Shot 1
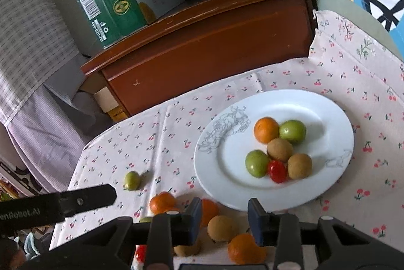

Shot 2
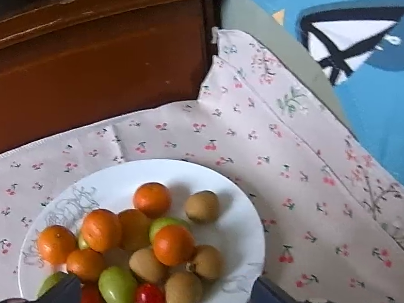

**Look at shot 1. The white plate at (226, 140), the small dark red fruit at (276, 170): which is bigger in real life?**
the white plate

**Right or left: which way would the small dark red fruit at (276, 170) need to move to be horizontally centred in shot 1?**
left

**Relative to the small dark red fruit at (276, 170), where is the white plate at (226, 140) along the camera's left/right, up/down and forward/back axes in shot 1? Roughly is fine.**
left: 5 centimeters, then up: 4 centimeters, then forward: 9 centimeters

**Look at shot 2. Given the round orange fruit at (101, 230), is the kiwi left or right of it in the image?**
right

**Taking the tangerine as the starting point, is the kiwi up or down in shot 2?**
down

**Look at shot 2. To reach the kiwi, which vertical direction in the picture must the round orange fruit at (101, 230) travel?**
down

